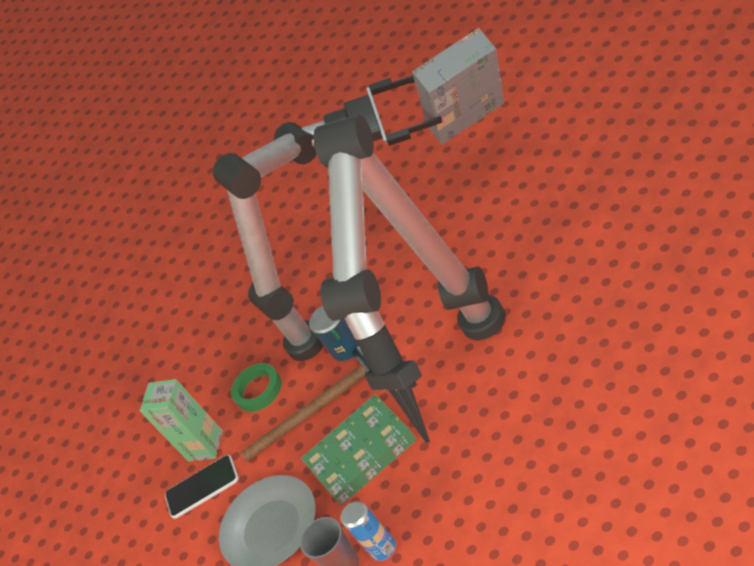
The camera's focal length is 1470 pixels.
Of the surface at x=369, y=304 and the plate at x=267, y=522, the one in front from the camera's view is the surface at x=369, y=304.
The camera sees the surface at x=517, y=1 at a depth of 357 cm.
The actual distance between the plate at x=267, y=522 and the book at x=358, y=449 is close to 23 cm.
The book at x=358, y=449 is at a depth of 286 cm.
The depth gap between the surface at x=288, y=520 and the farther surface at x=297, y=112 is 81 cm.
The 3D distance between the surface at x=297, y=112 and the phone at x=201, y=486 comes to 108 cm.
